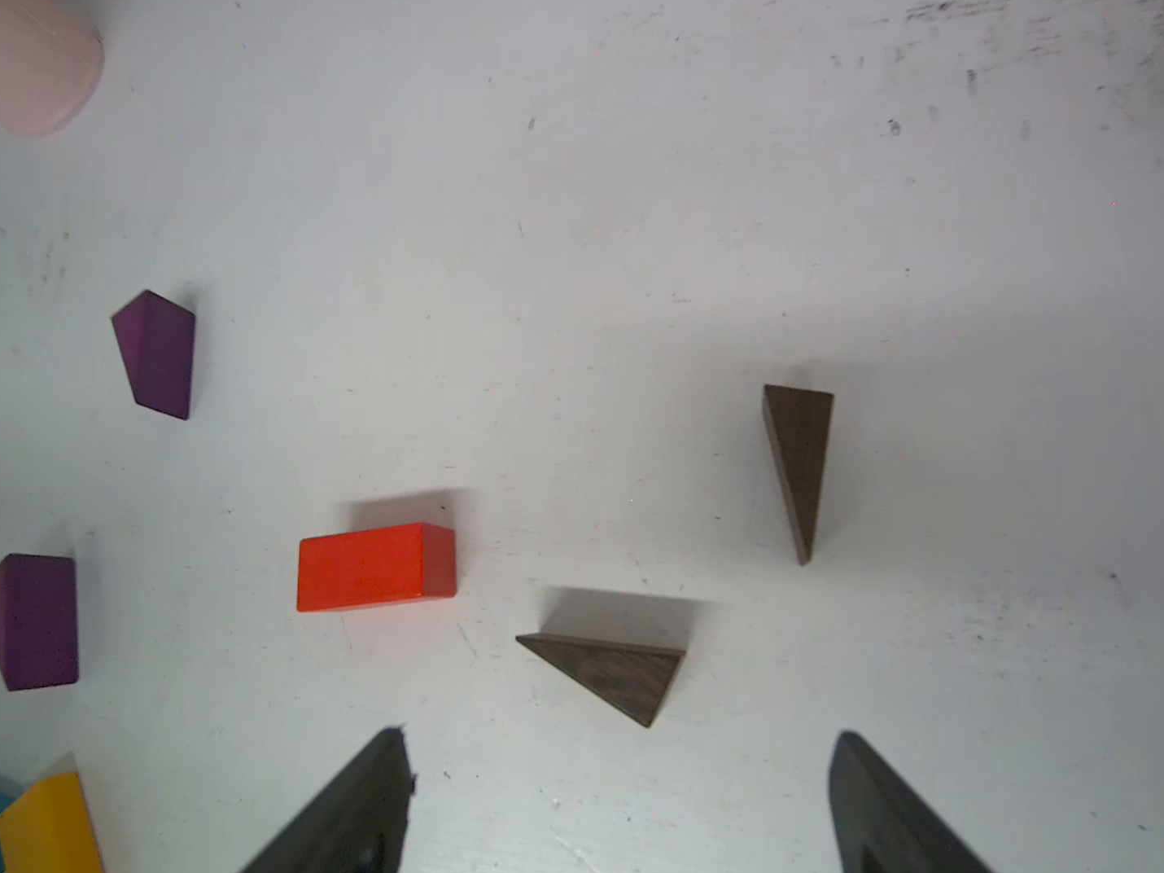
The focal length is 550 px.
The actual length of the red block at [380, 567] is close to 7 centimeters.
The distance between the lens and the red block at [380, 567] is 23 centimeters.
